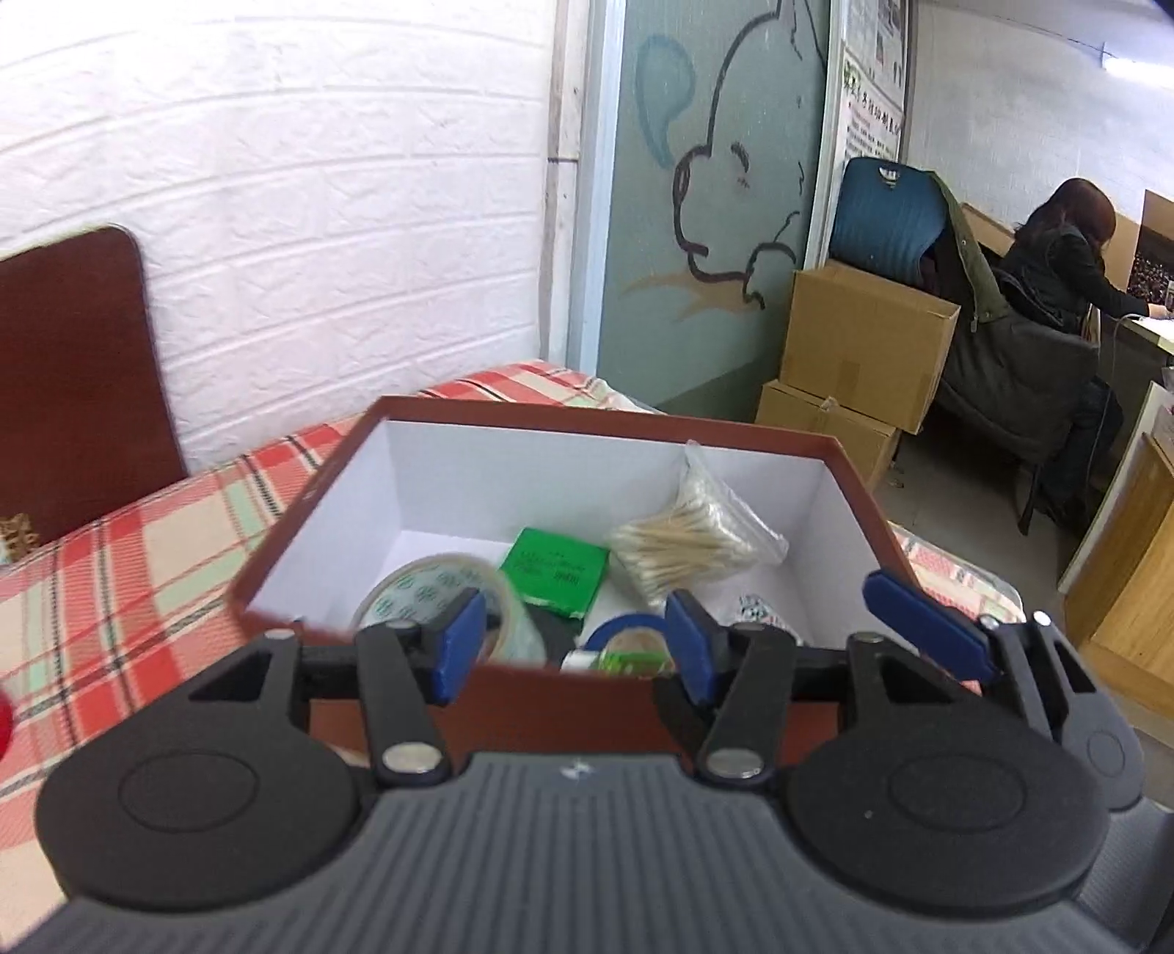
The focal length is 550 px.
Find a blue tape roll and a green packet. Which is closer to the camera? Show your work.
Blue tape roll: at (608, 629), depth ~ 27.6 cm
Green packet: at (558, 569), depth ~ 31.6 cm
Depths: 27.6 < 31.6
Closer to the camera: blue tape roll
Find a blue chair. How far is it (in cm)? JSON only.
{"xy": [888, 213], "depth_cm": 109.4}
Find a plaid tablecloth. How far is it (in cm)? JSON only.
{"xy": [133, 558], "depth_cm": 29.4}
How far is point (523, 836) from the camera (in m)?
0.048
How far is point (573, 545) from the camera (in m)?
0.334
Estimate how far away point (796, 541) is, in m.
0.335
